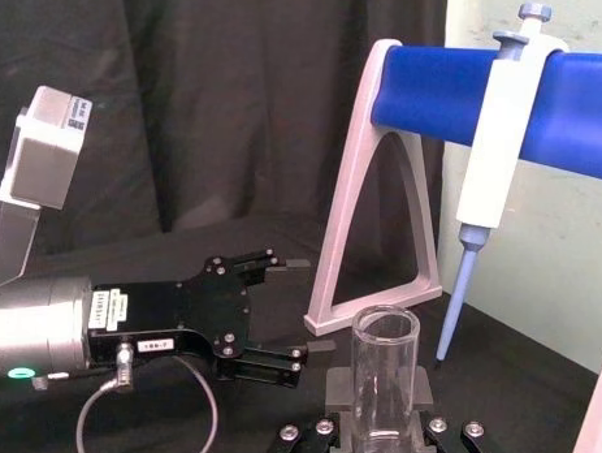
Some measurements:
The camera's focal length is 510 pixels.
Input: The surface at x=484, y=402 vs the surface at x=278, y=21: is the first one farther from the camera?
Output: No.
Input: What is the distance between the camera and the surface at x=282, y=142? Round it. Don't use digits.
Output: Eighty-two centimetres.
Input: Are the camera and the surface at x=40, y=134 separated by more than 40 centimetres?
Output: No.
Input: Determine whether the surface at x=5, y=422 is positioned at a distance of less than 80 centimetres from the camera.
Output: Yes.
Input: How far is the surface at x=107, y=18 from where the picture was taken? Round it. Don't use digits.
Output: Sixty-four centimetres.
